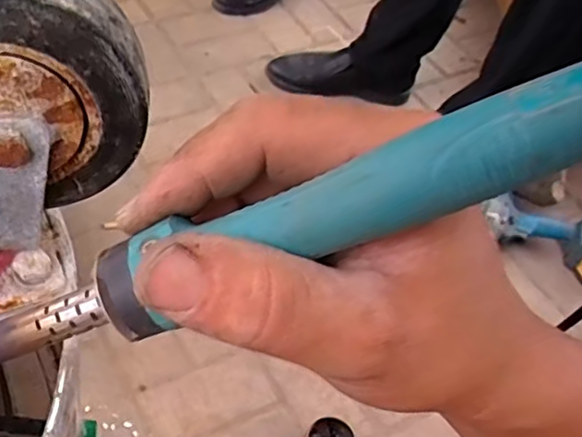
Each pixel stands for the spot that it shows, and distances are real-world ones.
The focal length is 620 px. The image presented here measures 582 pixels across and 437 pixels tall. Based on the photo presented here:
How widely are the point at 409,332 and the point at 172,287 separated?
60 millimetres

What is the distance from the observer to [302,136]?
15.1cm

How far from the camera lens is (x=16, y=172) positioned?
0.213 meters

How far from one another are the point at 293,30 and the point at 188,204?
51.64 inches

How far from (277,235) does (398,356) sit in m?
0.043

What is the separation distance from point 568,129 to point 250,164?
6.4cm

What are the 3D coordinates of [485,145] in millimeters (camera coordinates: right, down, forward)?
(36, -13, 135)

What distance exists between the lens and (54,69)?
0.645 ft

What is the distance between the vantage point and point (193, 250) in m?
0.132

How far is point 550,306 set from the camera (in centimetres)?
105.2

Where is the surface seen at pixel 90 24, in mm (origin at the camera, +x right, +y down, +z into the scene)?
(-62, -58, 189)

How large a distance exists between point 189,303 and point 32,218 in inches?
5.00

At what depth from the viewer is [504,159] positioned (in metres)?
0.135

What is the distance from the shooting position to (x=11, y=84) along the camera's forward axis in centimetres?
19.1

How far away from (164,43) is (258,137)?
1257 mm

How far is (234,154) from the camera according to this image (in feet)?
0.493

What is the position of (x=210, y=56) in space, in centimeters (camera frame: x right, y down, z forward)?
(-17.9, -32.6, 132.2)

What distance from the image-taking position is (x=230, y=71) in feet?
4.319
